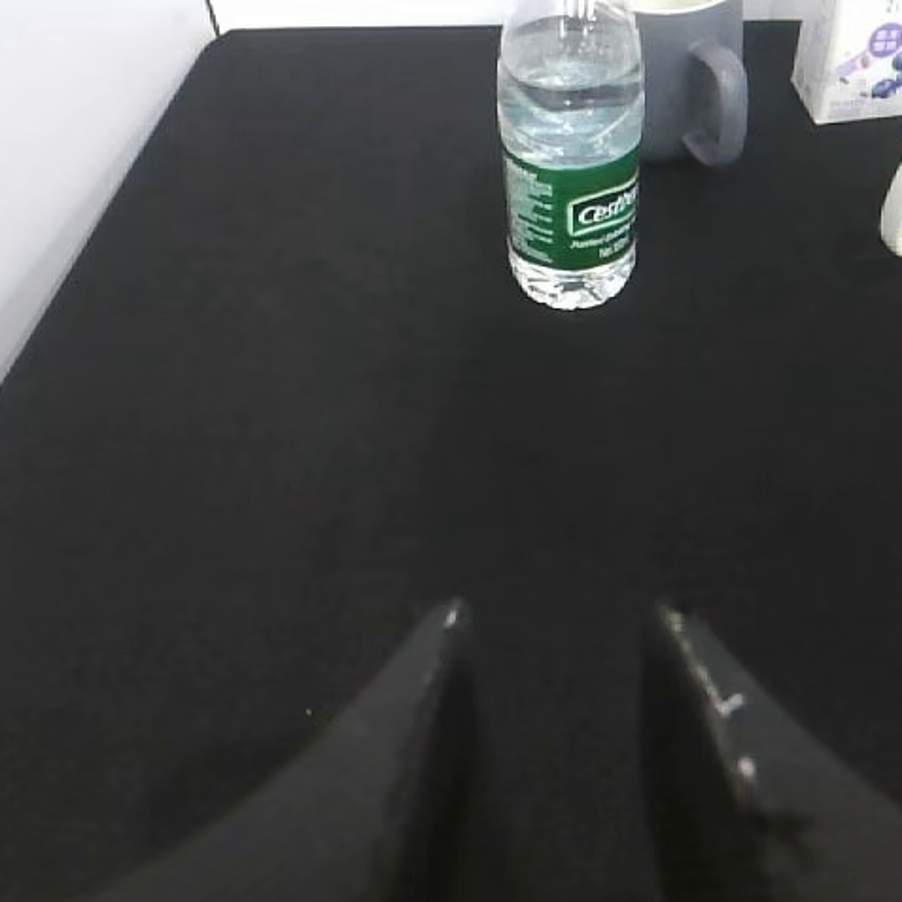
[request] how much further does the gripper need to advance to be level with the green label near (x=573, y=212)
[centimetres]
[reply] about 27.9 centimetres
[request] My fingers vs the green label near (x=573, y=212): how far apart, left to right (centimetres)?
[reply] right 1.1 centimetres
